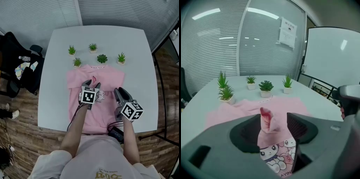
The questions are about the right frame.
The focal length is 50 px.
The distance from the camera to the spot at <252, 119> comes out to 3 inches.
From the viewpoint of this photo, the spot at <294, 88> is 17 inches away.
In the real scene, the spot at <250, 58> and the spot at <303, 118> are separated by 30 inches, point to point.
